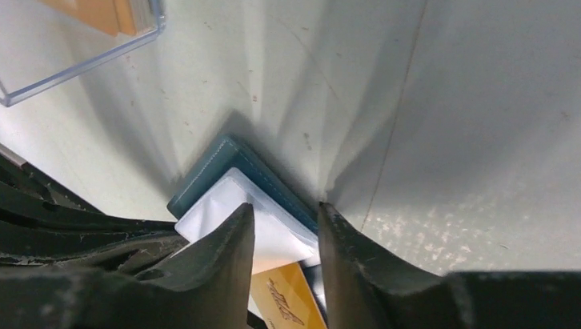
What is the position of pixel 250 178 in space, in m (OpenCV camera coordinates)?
(-0.018, 0.006, 0.154)

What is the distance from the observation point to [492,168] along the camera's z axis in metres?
0.10

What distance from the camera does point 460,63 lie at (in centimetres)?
9.0

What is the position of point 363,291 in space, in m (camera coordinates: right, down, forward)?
(0.015, 0.026, 0.069)

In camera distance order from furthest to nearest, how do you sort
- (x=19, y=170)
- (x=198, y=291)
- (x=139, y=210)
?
(x=19, y=170)
(x=139, y=210)
(x=198, y=291)

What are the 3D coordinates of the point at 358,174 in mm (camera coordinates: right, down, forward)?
(25, 4, 129)

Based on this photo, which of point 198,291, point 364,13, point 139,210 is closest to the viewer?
point 198,291

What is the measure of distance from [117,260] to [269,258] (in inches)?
3.48

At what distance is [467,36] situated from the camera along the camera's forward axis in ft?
0.28

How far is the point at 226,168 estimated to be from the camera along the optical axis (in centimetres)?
16.0

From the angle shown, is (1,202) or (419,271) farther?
(1,202)

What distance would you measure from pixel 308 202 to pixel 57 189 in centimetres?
33.3

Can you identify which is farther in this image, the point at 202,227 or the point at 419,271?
the point at 202,227

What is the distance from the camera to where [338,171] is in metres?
0.13

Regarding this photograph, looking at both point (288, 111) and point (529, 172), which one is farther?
point (288, 111)

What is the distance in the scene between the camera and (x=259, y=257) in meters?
0.18

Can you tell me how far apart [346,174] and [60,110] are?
0.718ft

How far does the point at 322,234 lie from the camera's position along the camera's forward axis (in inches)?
5.50

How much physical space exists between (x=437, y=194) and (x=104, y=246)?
0.538 feet

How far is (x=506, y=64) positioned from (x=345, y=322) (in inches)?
3.03

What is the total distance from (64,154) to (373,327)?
12.25 inches

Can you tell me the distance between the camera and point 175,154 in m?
0.19

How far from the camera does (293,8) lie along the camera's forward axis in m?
0.10
